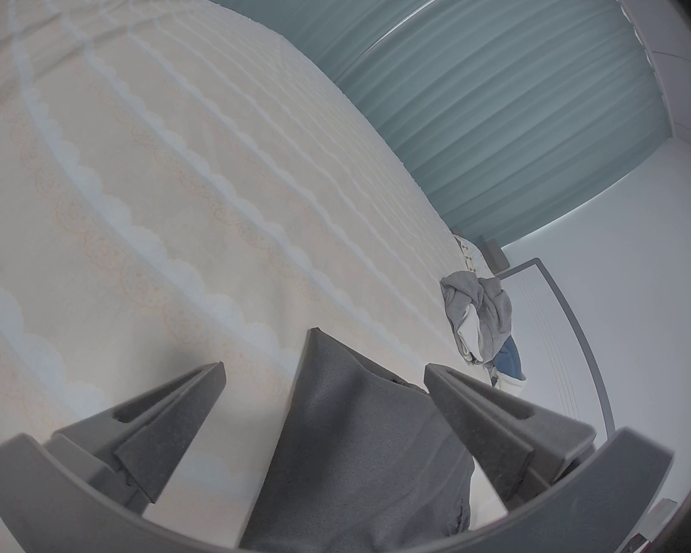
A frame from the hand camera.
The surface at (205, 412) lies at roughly 2.7 inches from the camera.
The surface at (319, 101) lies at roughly 17.8 inches from the camera.
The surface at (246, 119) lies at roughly 7.6 inches from the camera.
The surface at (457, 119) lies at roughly 42.2 inches from the camera.
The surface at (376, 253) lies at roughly 11.5 inches from the camera.
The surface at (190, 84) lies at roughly 5.6 inches from the camera.
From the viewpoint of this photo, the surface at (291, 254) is 6.7 inches away.
